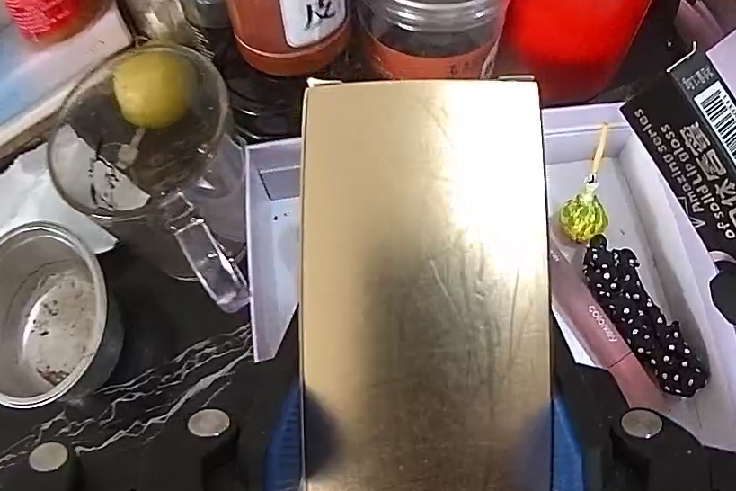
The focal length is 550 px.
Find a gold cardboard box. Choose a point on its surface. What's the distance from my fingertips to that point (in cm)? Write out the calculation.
Where the fingertips would meet: pixel (418, 318), depth ≈ 13.1 cm
Gold cardboard box: pixel (423, 180), depth ≈ 9.5 cm
Forward = object depth - fingertip depth = 9.5 - 13.1 = -3.6 cm
Right of the fingertips ≈ 0.1 cm
Down from the fingertips ≈ -3.4 cm
Distance = sqrt(forward^2 + right^2 + down^2) = sqrt((-3.6)^2 + 0.1^2 + (-3.4)^2) = 5.0 cm
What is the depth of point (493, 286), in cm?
9.2
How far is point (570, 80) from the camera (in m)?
0.330
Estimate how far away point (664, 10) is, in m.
0.385
